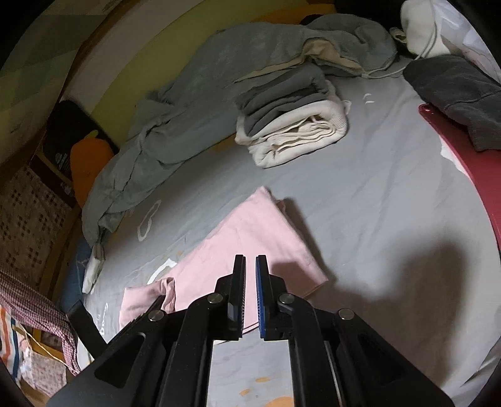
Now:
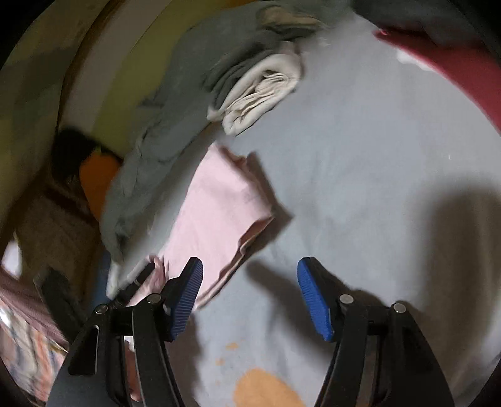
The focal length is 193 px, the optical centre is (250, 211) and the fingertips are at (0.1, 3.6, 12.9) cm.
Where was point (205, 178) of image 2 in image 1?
[252, 223]
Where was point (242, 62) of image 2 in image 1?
[292, 97]
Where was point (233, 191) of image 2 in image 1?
[288, 248]
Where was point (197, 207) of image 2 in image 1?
[236, 248]
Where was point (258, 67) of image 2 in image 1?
[308, 109]
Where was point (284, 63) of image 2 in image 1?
[334, 113]
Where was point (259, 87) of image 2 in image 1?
[303, 128]
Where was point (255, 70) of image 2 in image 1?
[304, 111]
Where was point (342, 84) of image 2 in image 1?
[388, 159]
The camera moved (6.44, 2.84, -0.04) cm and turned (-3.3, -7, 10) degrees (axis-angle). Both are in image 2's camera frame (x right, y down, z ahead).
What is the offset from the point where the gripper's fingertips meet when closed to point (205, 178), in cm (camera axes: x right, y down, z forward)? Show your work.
Match in image 1: (252, 223)
Lens distortion: small
Without the rotation = (252, 223) rotated by (3.3, 7, -10) degrees = (277, 209)
Shift in x = 277 - 205 = 72 px
Pixels from centre = 277 - 250 = 27 px
Depth = (focal length * move right - pixels from centre * move ahead) / shift = (193 * 6.44 - 27 * (-0.04)) / 72 = (1242.92 - (-1.08)) / 72 = 1244 / 72 = 17.3 cm
Right of the camera = (x - centre x) * depth / focal length = (205 - 250) * 17.3 / 193 = -4.0 cm
Down from the camera = (y - centre y) * depth / focal length = (178 - 211) * 17.3 / 193 = -3.0 cm
Offset = (right, down, depth) - fingertips = (-4.0, -3.0, 17.3) - (0.1, 3.6, 12.9) = (-4.1, -6.6, 4.4) cm
Would the fingertips close on that exact spot? no
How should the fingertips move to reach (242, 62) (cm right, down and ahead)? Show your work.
Match in image 1: (292, 97)
Lens distortion: too large to triangulate
Depth by eye: about 20.4 cm
Right of the camera: about -1.0 cm
Down from the camera: about -20.3 cm
Offset = (right, down, depth) - fingertips = (-1.0, -20.3, 20.4) - (0.1, 3.6, 12.9) = (-1.1, -23.9, 7.5) cm
Would the fingertips close on that exact spot? no
